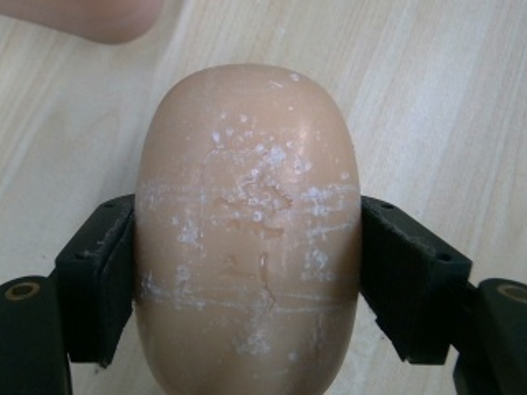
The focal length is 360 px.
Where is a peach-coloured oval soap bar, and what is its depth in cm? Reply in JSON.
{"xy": [247, 195], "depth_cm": 7.4}
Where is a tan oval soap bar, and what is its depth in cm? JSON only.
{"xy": [109, 20], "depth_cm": 13.1}
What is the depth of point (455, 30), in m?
0.148
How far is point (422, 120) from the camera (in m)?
0.145
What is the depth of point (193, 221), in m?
0.075
